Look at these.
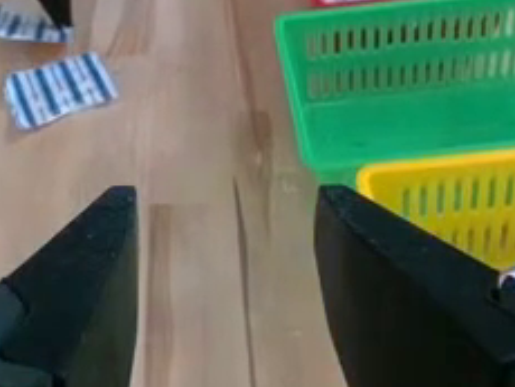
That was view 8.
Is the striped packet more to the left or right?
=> left
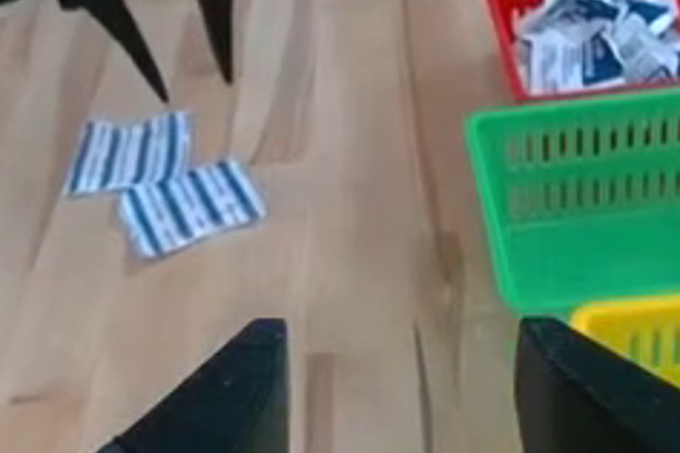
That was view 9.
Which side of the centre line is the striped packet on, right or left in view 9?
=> left
